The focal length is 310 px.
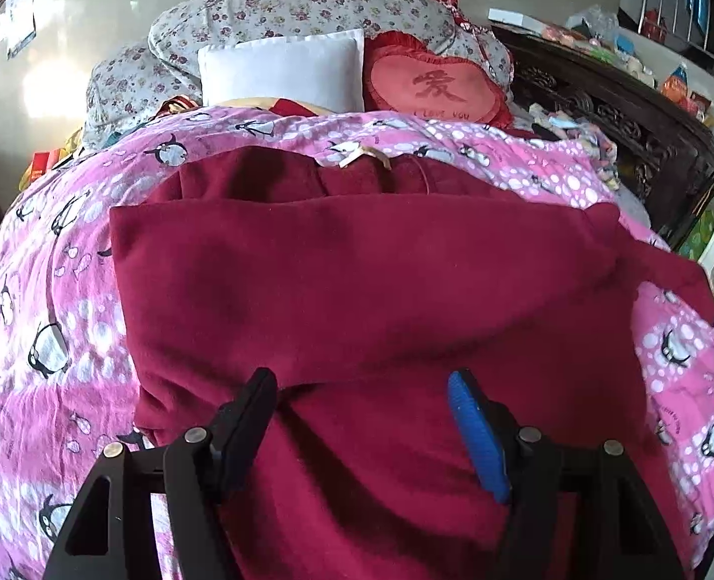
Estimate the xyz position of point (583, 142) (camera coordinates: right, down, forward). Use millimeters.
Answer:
(526, -345, 513)

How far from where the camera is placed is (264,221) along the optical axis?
0.18m

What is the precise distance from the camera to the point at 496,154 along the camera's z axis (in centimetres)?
37.2

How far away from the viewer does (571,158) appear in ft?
1.61

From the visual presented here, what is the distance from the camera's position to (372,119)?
40.7 cm

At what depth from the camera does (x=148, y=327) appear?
0.15 meters

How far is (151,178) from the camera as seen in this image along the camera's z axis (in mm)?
229

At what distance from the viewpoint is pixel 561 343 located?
179mm

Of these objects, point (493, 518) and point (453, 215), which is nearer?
point (493, 518)

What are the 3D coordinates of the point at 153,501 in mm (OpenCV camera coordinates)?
(-125, 128, 123)

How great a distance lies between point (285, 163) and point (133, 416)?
217 mm

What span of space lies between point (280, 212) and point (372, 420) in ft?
0.45

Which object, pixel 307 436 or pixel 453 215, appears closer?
pixel 307 436

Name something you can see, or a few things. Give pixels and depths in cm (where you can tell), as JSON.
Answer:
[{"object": "pink penguin-print quilt", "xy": [65, 315]}, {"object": "dark red garment", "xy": [366, 285], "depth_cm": 19.5}]

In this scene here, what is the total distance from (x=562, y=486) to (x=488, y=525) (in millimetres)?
95

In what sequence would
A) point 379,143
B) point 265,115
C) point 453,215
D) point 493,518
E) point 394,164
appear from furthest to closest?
point 265,115, point 379,143, point 394,164, point 453,215, point 493,518

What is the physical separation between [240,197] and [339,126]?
0.818 ft

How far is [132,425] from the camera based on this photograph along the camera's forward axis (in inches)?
5.79
